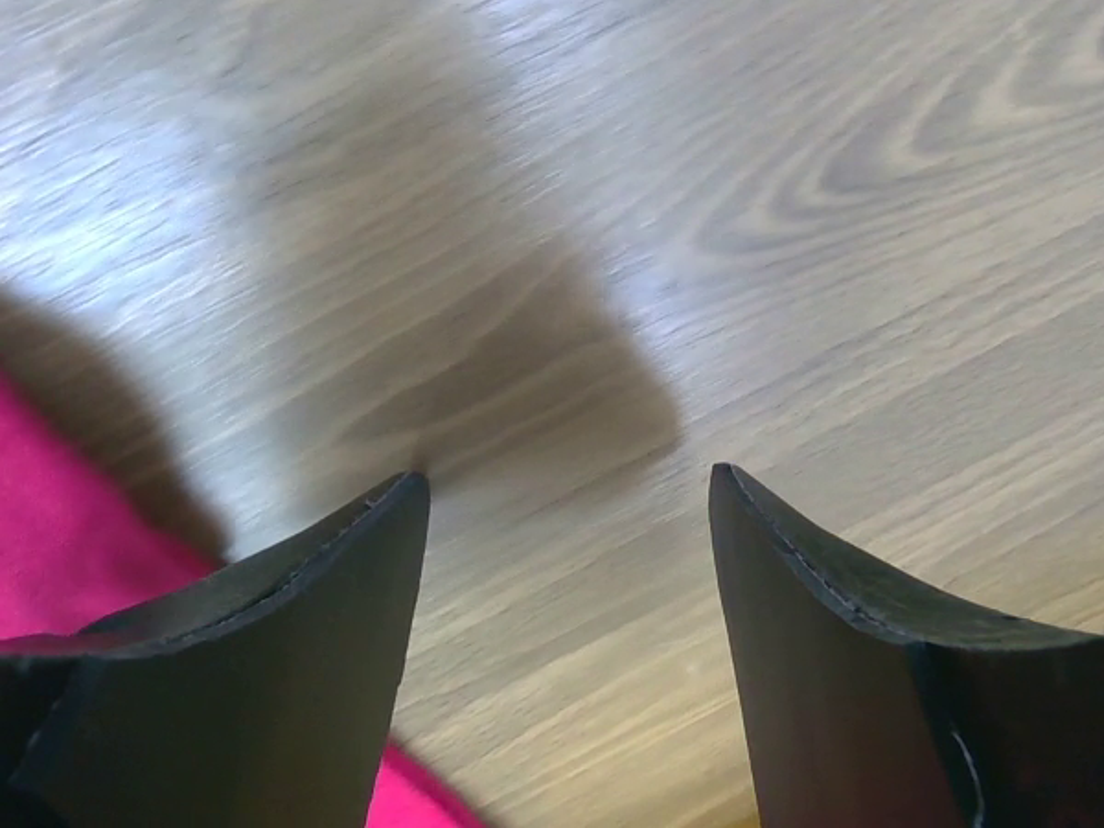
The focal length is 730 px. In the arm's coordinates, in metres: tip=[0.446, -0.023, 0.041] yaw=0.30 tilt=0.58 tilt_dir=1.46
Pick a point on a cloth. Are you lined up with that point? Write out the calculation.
Cloth: at (83, 560)
Spot straight below the gripper: (558, 468)
Offset right in the image ≈ -0.088 m
Offset up in the image ≈ -0.002 m
Image right, in the arm's axes = (cos(yaw), sin(yaw)) = (cos(0.30), sin(0.30)) = (0.955, 0.296)
Image up, in the arm's axes = (-sin(yaw), cos(yaw)) = (-0.296, 0.955)
Move = offset right × image right + offset up × image up = -0.088 × (0.955, 0.296) + (-0.002) × (-0.296, 0.955) = (-0.083, -0.028) m
Goal = tip + move = (0.446, -0.023) + (-0.083, -0.028) = (0.363, -0.051) m
Distance to move = √((-0.083)² + (-0.028)²) = 0.088 m
Lined up (within 0.02 m)? 0.088 ≥ 0.02, so no
